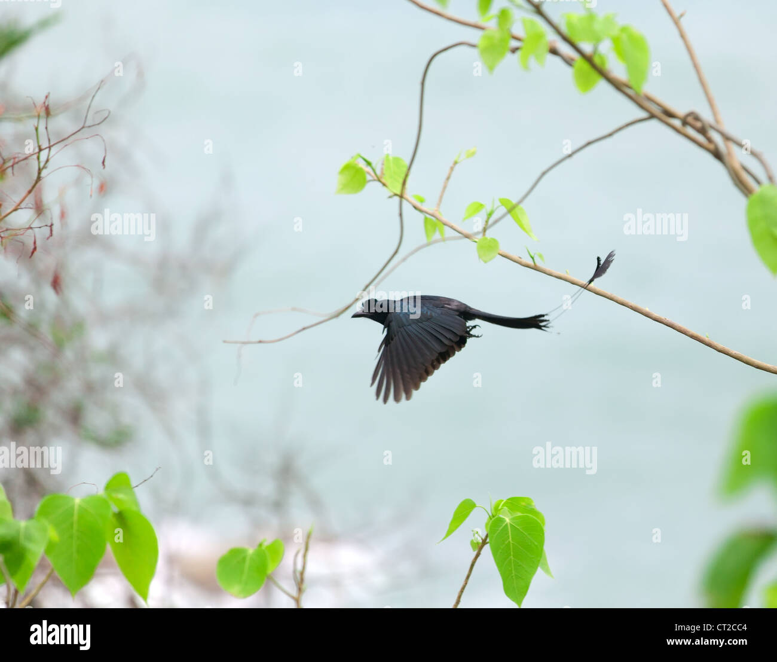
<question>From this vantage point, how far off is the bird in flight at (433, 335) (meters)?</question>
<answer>2.12 meters</answer>
